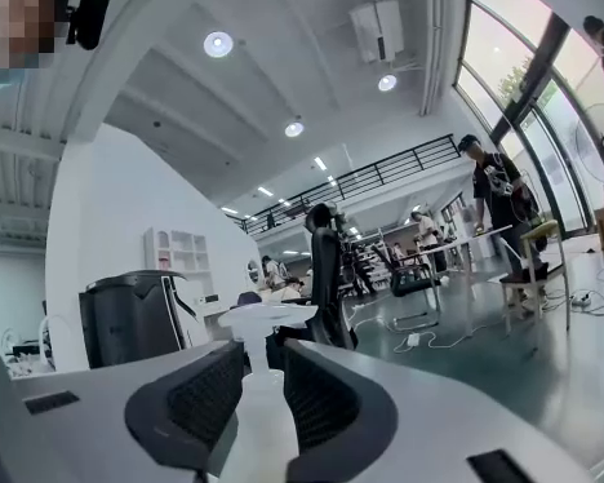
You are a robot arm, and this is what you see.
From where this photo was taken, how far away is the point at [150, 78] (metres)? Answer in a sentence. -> The point at [150, 78] sits 2.81 m from the camera.
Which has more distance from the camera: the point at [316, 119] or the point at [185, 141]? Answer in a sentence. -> Given the point at [185, 141] and the point at [316, 119], the farther one from the lens is the point at [316, 119].
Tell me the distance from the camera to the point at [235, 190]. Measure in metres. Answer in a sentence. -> In this image, the depth of the point at [235, 190] is roughly 7.06 m.
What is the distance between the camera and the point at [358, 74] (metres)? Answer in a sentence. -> In camera coordinates, the point at [358, 74] has a depth of 4.45 m.
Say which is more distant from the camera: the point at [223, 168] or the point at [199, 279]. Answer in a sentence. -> Measured from the camera, the farther of the point at [223, 168] and the point at [199, 279] is the point at [223, 168].
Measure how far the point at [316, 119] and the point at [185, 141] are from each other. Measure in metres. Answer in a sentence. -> Measured in 3D, the distance from the point at [316, 119] to the point at [185, 141] is 4.28 m.
